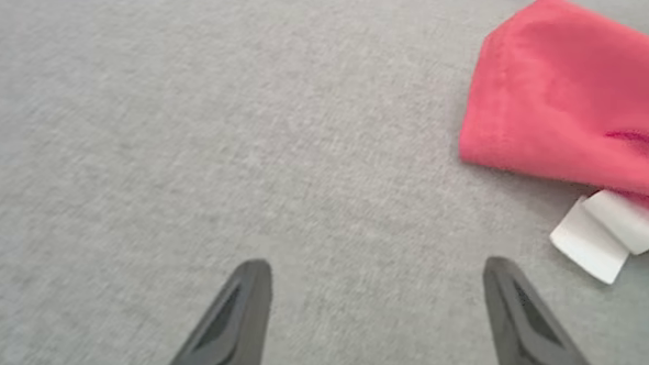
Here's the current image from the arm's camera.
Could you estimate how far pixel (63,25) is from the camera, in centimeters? Around 24.3 centimeters
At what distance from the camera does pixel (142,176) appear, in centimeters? Around 17.9 centimeters
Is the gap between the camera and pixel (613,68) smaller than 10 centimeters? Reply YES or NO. NO
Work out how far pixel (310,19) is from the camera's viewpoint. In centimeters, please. Around 28.3 centimeters
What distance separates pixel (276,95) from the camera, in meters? Around 0.222 meters
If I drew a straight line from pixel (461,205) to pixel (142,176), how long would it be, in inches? Around 4.2 inches
